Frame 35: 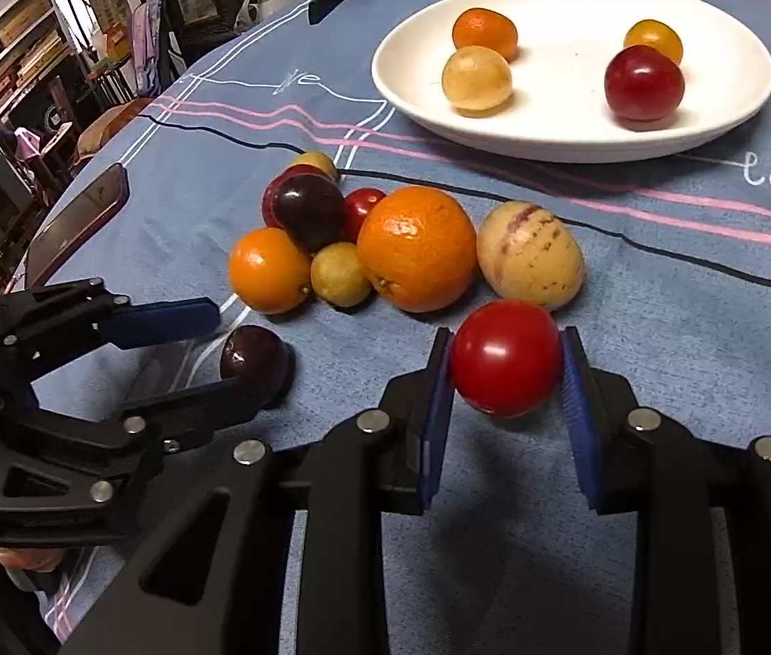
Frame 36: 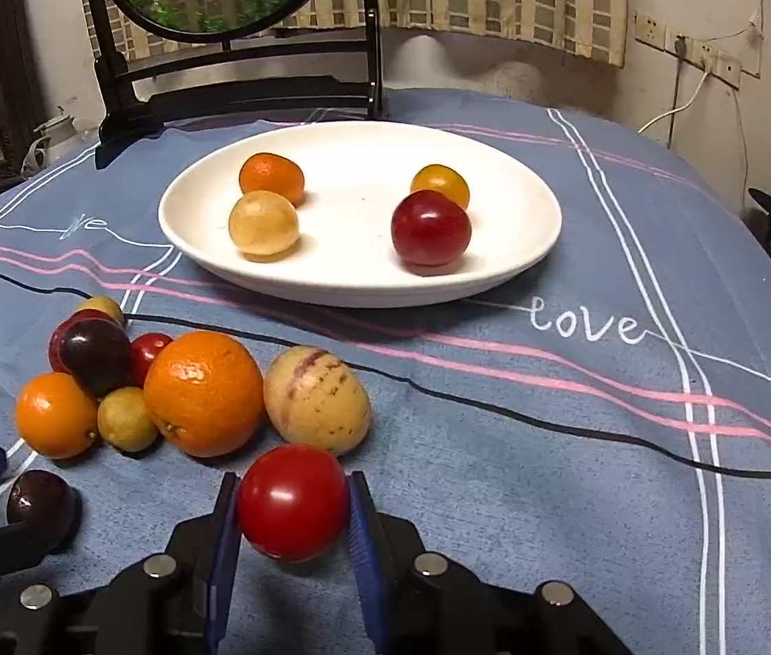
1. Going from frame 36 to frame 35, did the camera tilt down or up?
down
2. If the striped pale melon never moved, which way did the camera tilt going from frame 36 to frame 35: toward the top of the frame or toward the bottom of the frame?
toward the bottom of the frame
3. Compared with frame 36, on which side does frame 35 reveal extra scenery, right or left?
left
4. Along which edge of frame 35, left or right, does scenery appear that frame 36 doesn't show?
left
